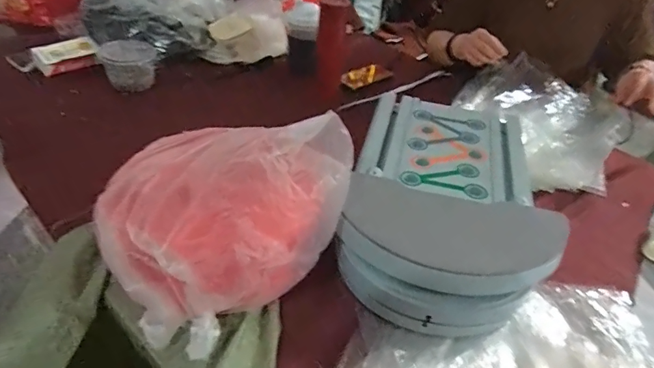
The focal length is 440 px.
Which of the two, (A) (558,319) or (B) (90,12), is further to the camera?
(B) (90,12)

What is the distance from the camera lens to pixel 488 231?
58.8cm

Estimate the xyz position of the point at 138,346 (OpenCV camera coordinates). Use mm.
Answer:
(-229, 199, 550)

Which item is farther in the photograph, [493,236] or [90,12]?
[90,12]

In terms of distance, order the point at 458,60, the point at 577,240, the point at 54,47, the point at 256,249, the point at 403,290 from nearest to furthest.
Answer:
the point at 256,249
the point at 403,290
the point at 577,240
the point at 54,47
the point at 458,60

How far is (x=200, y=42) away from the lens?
3.569 feet

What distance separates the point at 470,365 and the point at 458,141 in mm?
417

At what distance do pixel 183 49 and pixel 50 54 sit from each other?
0.882 ft

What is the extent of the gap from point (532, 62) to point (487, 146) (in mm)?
377

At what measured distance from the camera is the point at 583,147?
2.862ft

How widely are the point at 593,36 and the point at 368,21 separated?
1041mm

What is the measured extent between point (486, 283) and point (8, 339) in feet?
1.919

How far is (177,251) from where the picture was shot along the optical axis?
478 mm

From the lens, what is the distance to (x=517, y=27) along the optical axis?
1048 mm

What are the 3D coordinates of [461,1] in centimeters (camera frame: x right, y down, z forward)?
(34.1, -46.0, 111.9)

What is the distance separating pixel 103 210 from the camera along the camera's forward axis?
20.14 inches

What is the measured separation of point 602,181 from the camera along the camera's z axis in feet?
2.690

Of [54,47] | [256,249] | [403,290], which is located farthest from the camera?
[54,47]

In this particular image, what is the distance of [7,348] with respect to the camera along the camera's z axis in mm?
550

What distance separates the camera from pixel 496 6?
106.3cm

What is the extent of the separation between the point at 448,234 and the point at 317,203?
0.191 m

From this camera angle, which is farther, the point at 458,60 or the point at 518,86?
the point at 458,60

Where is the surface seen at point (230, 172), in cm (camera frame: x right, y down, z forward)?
(-10.2, -1.2, 48.2)
